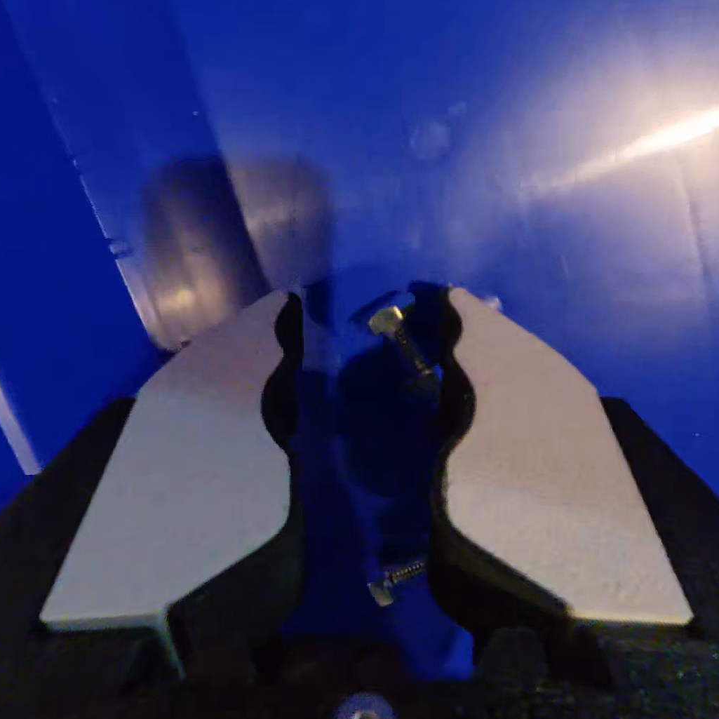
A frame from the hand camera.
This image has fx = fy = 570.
[INFO] depth order the spot at <24, 623> vs the small silver bolt near <402, 341> - farther: the small silver bolt near <402, 341>
[INFO] the spot at <82, 303> rearward offset from the spot at <192, 433>: 0.056m
[INFO] Euclidean distance the spot at <55, 61> to the small silver bolt near <402, 341>: 0.114m
[INFO] Distance (the spot at <24, 623>, the spot at <395, 663>): 0.146m
[INFO] line length the spot at <590, 499> to the spot at <73, 240>: 0.135m
[INFO] deeper of the spot at <55, 61> and the spot at <590, 499>: the spot at <55, 61>
[INFO] depth reading for the spot at <73, 240>: 0.146m
